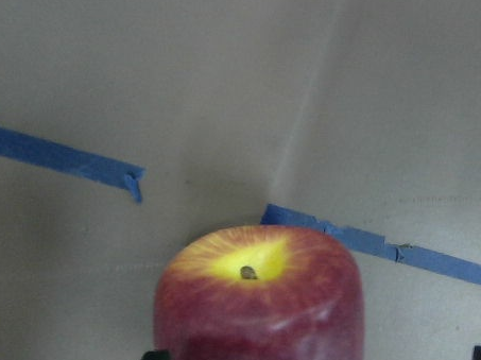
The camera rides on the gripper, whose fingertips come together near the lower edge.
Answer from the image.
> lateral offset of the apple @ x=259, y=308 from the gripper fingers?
Close to 19 millimeters left.
